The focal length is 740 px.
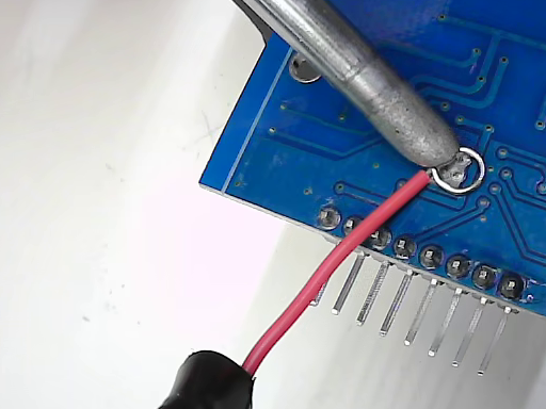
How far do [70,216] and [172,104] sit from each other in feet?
0.178

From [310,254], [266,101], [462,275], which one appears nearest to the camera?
[462,275]

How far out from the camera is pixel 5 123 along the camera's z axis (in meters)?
0.286

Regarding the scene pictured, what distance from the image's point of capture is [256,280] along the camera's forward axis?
0.221 meters

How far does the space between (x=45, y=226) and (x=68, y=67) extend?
2.62 inches

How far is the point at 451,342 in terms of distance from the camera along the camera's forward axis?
193 millimetres

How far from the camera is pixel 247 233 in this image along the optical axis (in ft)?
0.744

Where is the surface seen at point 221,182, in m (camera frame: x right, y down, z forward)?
(-0.010, -0.004, 0.146)

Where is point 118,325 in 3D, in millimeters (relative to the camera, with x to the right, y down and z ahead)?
(-51, 40, 235)

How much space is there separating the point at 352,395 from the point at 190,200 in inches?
3.27

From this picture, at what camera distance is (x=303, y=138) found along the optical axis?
0.143m

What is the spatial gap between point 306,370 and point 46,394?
97mm

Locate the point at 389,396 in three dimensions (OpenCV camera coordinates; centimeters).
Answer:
(3.2, 5.3, 19.5)

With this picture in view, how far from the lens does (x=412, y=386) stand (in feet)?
0.636

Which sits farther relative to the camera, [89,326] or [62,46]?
[62,46]

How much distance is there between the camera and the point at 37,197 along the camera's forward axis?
26.5 centimetres

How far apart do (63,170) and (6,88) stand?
0.059m

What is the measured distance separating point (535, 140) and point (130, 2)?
199mm

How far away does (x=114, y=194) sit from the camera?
0.251 metres

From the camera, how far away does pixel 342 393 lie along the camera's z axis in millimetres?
201

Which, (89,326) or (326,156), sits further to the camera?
(89,326)

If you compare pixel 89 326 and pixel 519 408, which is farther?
pixel 89 326

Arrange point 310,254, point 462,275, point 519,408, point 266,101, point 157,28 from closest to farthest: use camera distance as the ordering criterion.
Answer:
point 462,275, point 266,101, point 519,408, point 310,254, point 157,28
